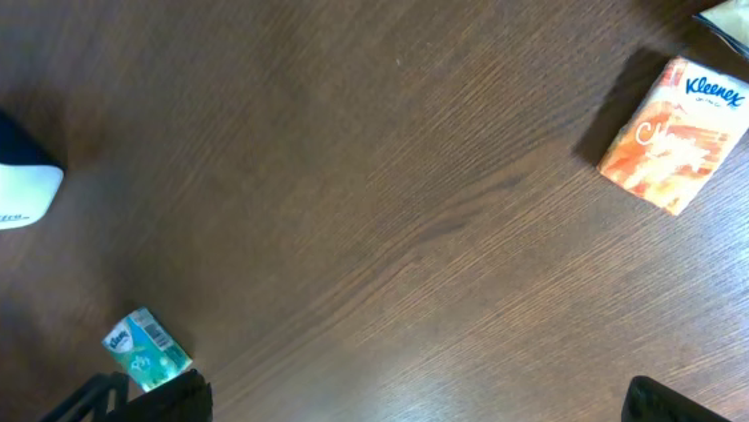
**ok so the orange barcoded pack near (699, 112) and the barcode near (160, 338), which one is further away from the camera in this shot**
barcode

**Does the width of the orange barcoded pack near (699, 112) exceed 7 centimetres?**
No.

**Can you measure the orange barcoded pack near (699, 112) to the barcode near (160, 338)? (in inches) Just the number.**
19.1

